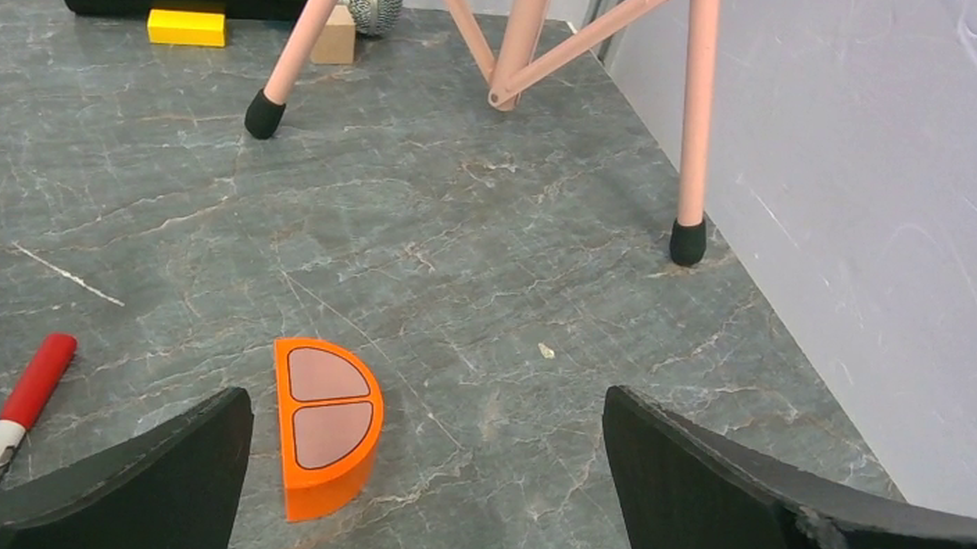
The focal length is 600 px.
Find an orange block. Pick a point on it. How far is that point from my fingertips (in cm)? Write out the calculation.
Where the fingertips would meet: at (429, 399), depth: about 14.9 cm
Orange block: at (328, 390), depth: about 22.5 cm
Ahead = object depth - fingertip depth = 22.5 - 14.9 = 7.6 cm
Right of the fingertips: about -3.8 cm
Down from the fingertips: about 0.5 cm
Distance = sqrt(ahead^2 + right^2 + down^2) = sqrt(7.6^2 + (-3.8)^2 + 0.5^2) = 8.5 cm
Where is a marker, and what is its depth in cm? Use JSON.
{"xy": [27, 401], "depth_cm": 22.9}
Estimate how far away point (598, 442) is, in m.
0.267
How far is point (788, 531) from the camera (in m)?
0.073
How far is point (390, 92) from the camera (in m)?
0.424
